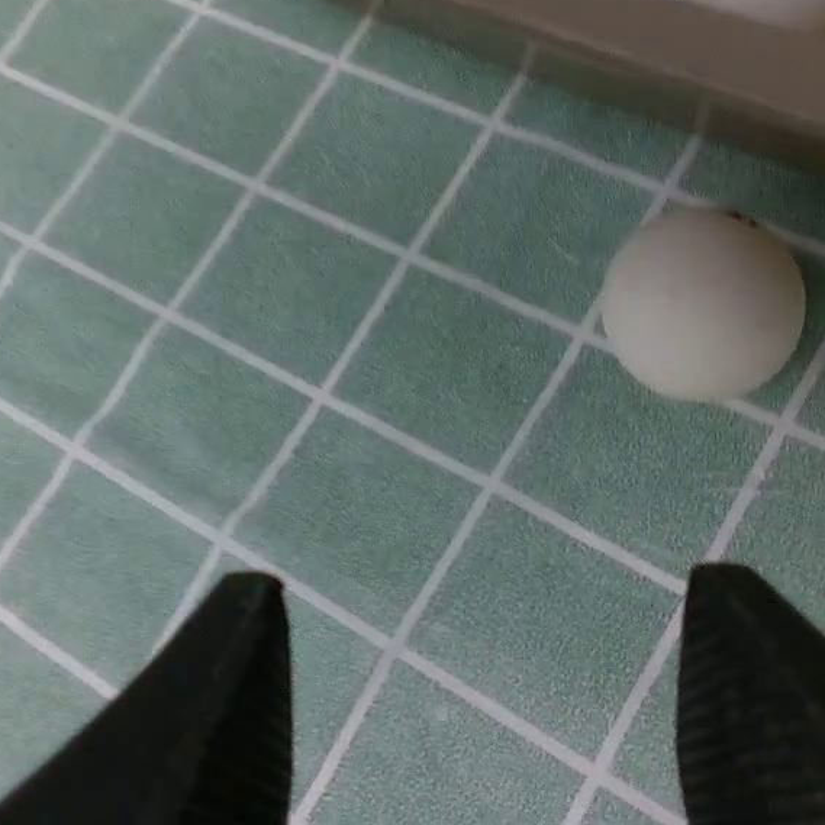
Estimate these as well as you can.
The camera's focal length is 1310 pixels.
* **the white ball near column 701, row 293 grip opening:** 33 millimeters.
